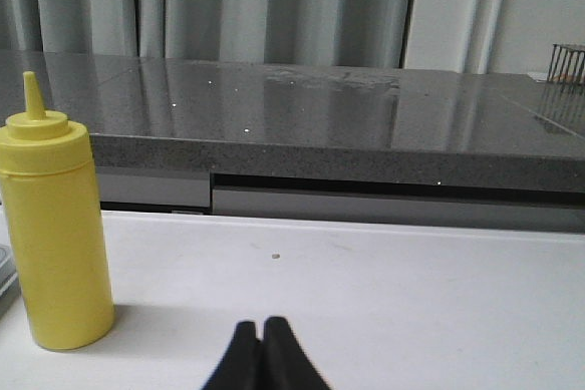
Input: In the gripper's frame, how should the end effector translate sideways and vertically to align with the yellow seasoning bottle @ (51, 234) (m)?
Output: left: 0.142 metres, down: 0.051 metres
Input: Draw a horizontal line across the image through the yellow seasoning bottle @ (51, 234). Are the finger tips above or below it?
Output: below
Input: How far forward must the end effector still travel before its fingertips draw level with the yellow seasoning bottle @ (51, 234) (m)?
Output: 0.204 metres
